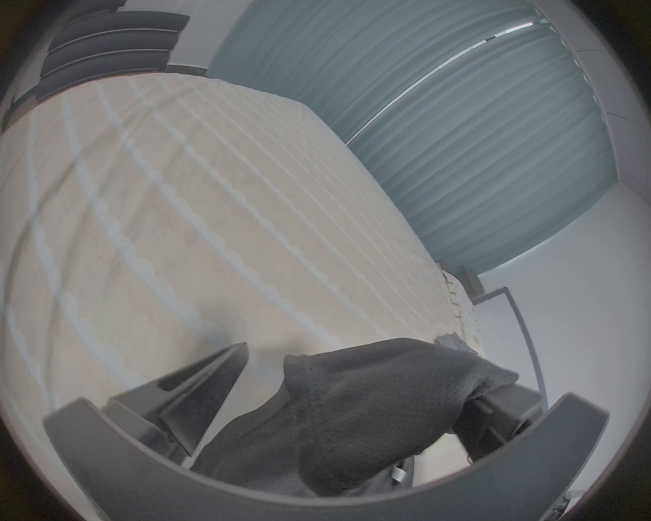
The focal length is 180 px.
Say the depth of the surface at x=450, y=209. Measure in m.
1.203 metres

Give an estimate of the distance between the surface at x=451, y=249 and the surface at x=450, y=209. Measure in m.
0.394 metres

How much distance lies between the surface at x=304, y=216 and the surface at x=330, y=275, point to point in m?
0.117 metres

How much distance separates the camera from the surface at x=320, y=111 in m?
1.088 metres

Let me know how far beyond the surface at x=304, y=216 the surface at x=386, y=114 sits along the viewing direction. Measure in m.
0.666 metres

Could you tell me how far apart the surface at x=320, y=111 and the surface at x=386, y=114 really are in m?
0.492 metres

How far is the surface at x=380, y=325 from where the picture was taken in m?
0.322 metres

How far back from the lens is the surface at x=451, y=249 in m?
1.389 metres

